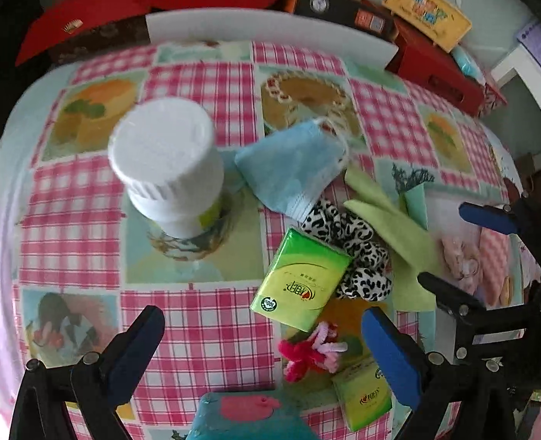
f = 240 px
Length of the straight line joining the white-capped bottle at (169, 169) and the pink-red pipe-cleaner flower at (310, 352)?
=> 0.153 m
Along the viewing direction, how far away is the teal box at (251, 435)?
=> 0.083 m
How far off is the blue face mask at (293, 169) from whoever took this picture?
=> 0.186 m
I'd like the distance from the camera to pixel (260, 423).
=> 0.099 m
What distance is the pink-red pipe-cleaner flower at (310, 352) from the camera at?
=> 0.154 m
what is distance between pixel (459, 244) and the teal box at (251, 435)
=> 0.262 m
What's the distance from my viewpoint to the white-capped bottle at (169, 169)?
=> 0.088 m
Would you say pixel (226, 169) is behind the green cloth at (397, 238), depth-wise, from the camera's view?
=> yes
